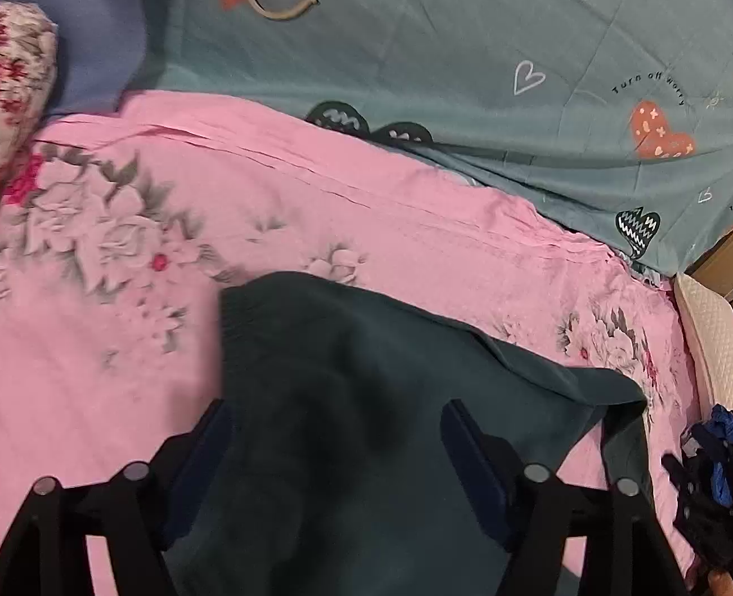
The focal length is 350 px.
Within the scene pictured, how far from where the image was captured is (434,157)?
1.299 feet

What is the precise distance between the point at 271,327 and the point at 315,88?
0.959 feet

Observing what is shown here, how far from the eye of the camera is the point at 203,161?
0.282 meters

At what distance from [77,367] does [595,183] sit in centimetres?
66.0

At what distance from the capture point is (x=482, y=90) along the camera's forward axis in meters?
0.347

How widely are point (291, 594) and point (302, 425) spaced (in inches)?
4.36

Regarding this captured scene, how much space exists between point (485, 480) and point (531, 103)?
44.1cm

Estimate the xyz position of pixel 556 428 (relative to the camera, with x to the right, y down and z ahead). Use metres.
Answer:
(0.186, 0.122, 0.281)

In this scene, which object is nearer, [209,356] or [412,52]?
[209,356]

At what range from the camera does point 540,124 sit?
367mm

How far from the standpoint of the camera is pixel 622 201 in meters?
0.466

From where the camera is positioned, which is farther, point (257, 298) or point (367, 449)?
point (257, 298)

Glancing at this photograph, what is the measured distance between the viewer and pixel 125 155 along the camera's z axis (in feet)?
0.836

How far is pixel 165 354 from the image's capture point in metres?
0.197

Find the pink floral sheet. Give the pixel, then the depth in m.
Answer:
(54, 394), 0.149 m

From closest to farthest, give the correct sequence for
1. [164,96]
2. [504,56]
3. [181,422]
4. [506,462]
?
[506,462]
[181,422]
[164,96]
[504,56]

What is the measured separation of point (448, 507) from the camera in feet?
0.686

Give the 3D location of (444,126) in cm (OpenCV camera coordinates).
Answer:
(9.7, -20.5, 37.3)

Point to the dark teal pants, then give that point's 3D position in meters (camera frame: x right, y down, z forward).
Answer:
(358, 405), at (-0.005, 0.072, 0.226)
